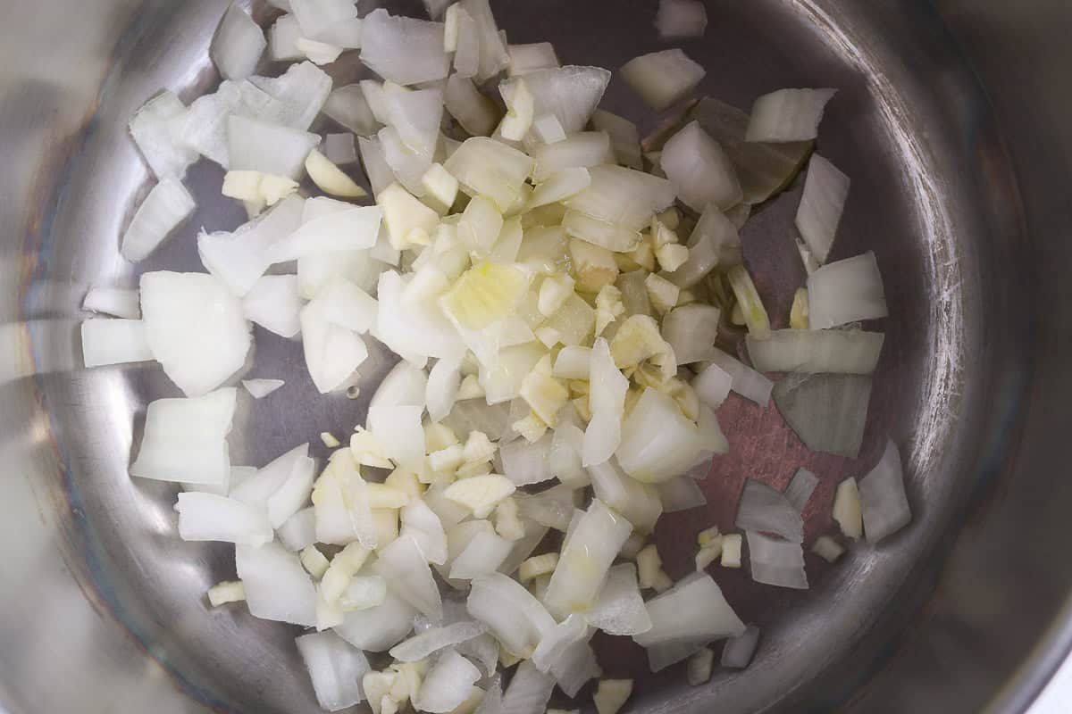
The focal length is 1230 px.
est. distance the chopped garlic piece at x=481, y=493 to the onion piece at x=816, y=352	2.5 inches
object length the onion piece at x=816, y=352	0.9 inches
width across the onion piece at x=816, y=352	0.3 inches
the chopped garlic piece at x=481, y=493 span	0.5 inches
the chopped garlic piece at x=481, y=493 grasp width	0.3 inches
the chopped garlic piece at x=481, y=493 distance from viewpoint	7.9 inches
